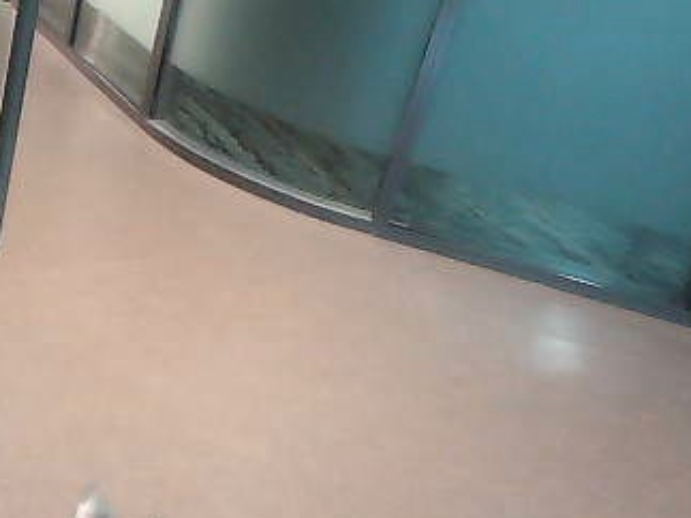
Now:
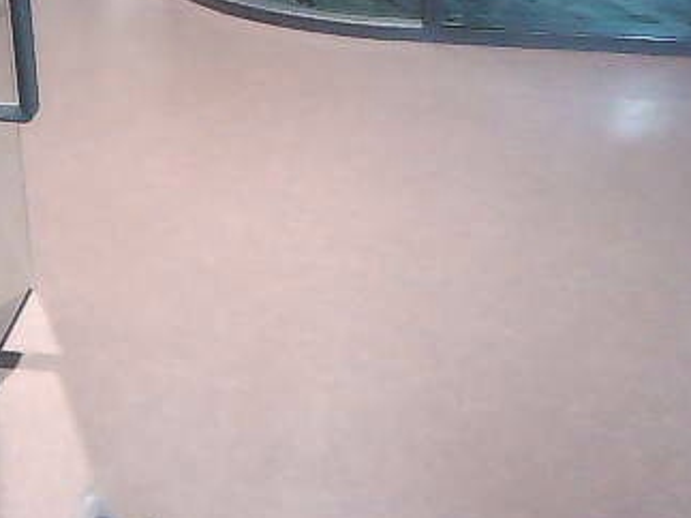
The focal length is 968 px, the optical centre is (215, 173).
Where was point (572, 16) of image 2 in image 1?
[510, 239]
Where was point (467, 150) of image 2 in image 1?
[389, 353]
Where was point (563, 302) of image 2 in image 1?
out of view
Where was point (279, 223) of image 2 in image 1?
[197, 391]
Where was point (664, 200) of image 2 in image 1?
[561, 444]
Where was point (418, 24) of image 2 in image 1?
[366, 216]
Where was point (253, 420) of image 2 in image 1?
out of view
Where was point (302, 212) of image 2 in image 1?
[222, 385]
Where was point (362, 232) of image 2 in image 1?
[275, 417]
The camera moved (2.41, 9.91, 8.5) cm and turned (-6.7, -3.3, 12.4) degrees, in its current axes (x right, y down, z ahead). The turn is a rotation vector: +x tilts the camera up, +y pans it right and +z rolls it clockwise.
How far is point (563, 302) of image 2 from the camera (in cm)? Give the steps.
Match in image 1: out of view, so can't triangulate
Depth by eye ≈ 172.0 cm
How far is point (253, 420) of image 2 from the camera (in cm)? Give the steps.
Match in image 1: out of view, so can't triangulate
Depth by eye ≈ 144.7 cm
